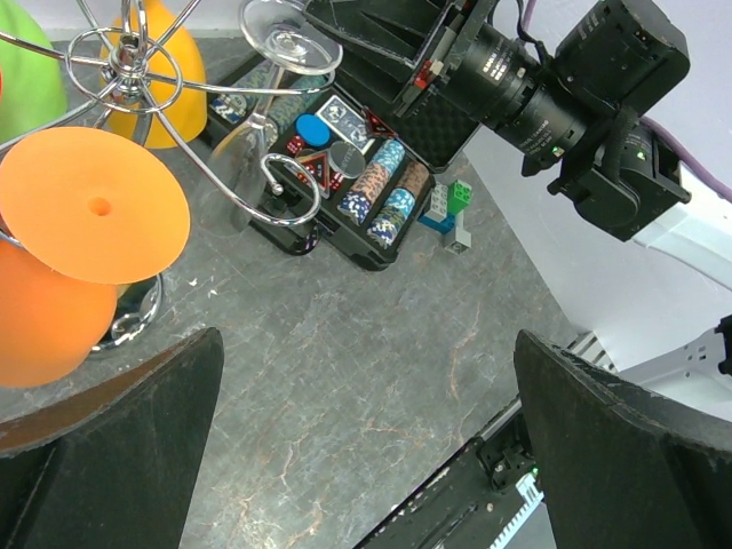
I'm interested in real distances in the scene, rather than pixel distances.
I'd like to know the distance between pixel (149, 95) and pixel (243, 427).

0.379 meters.

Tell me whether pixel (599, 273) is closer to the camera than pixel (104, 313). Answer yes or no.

No.

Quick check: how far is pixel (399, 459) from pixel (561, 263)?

0.524 meters.

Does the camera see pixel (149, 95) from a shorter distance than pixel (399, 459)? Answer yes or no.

Yes.

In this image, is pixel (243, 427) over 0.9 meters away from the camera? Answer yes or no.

No.

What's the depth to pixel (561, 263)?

0.938 meters.

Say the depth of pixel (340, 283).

0.686 meters.

